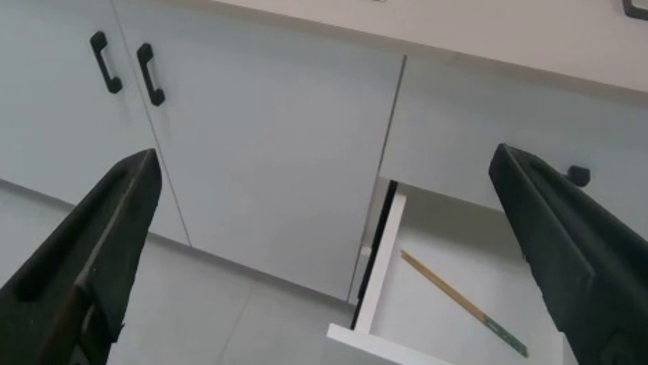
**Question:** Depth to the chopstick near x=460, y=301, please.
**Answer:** 72.7 cm

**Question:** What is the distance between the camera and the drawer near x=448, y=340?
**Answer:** 69.0 cm

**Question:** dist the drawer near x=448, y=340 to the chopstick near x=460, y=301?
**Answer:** 6.9 cm

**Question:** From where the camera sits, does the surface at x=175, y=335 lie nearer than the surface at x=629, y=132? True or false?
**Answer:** False

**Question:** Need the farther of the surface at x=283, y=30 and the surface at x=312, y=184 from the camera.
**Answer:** The surface at x=312, y=184

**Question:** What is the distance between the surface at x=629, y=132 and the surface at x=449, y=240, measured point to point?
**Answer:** 36.1 cm

